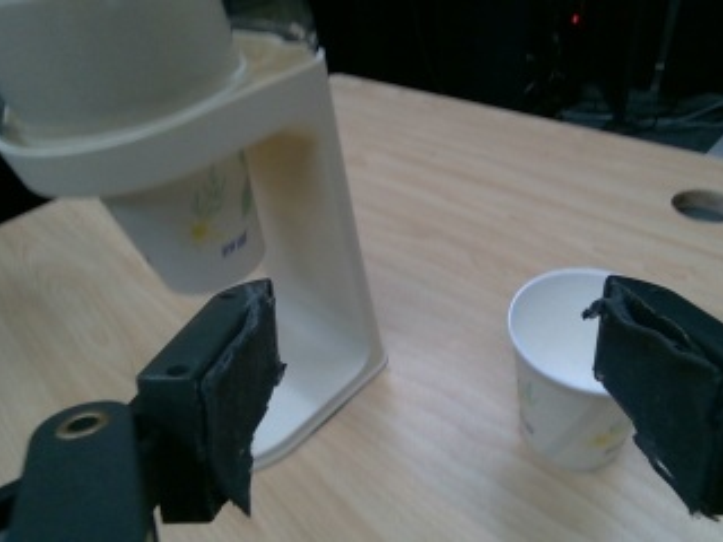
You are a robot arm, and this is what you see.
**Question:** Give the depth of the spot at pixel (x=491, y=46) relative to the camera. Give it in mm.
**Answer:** 1333

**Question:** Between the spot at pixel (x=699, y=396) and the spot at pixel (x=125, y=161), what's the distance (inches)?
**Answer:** 6.5

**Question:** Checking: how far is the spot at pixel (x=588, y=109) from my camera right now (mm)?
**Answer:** 1710

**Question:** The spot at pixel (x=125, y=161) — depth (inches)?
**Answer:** 6.4

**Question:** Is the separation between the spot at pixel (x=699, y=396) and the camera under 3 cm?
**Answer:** no

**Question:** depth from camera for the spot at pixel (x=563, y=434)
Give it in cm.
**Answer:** 21.9

